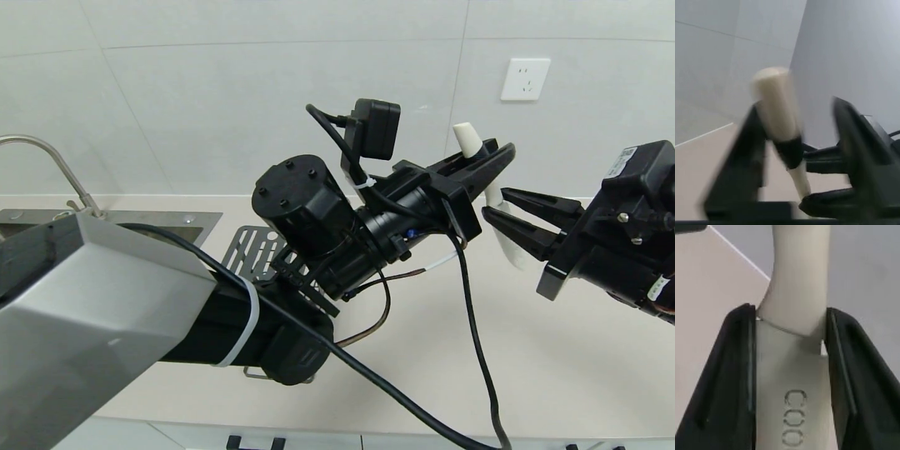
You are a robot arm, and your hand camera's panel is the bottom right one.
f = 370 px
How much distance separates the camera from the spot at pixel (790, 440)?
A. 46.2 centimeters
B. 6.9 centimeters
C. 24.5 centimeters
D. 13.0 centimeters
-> D
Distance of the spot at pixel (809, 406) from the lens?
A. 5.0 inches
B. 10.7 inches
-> A
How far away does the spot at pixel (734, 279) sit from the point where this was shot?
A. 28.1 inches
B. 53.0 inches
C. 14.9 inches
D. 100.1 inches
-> A
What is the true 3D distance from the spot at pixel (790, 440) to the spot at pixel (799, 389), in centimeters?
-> 1.9 centimeters
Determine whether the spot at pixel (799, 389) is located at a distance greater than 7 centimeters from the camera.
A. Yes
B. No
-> A
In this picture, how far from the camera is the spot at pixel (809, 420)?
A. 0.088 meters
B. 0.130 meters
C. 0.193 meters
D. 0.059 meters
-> B
